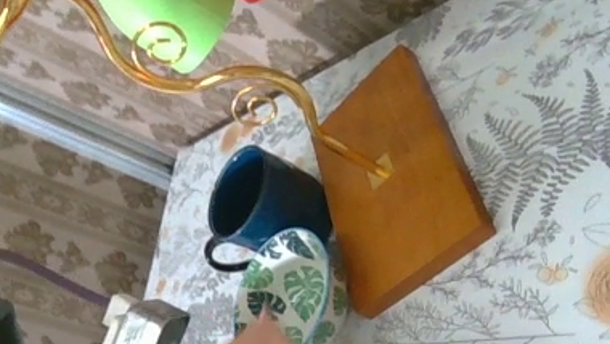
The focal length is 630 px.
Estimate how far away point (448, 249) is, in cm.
43.2
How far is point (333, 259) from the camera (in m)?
0.492
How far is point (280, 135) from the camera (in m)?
0.701
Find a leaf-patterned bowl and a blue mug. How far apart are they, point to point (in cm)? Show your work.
Leaf-patterned bowl: at (289, 282), depth: about 56.2 cm
Blue mug: at (265, 196), depth: about 52.6 cm
Gap in the image plane: about 7.6 cm
Depth gap = 56.2 - 52.6 = 3.6 cm
Total distance = sqrt(gap in the image plane^2 + depth gap^2) = sqrt(7.6^2 + 3.6^2) = 8.4 cm
